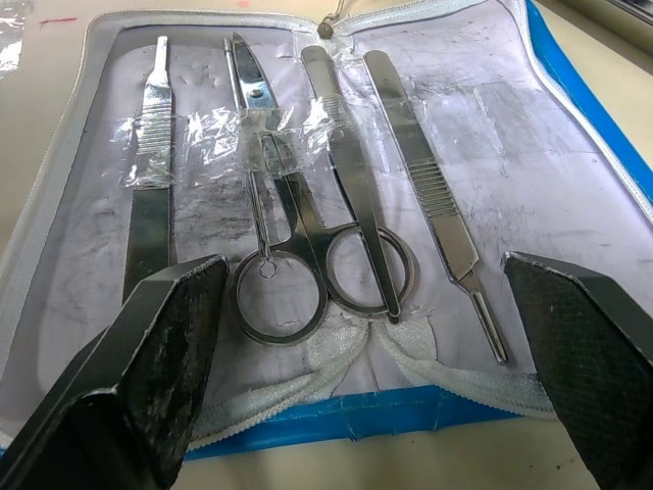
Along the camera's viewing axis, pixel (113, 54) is 14.5cm out.
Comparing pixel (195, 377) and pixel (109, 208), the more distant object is pixel (109, 208).
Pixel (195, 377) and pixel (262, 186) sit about 5.5cm from each other.
